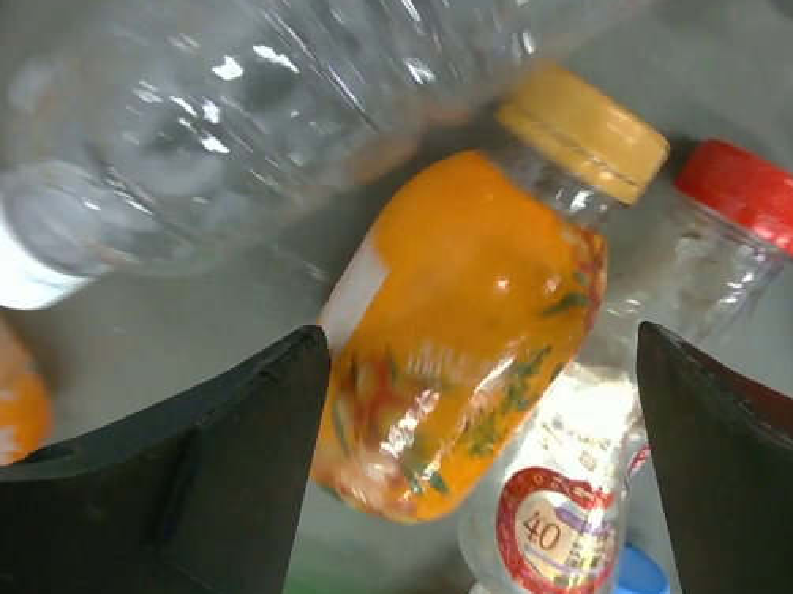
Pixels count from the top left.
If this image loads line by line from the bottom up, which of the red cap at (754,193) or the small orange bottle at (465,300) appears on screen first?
The small orange bottle
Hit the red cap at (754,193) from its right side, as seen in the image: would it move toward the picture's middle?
Yes
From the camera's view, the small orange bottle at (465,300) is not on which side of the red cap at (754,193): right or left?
Right
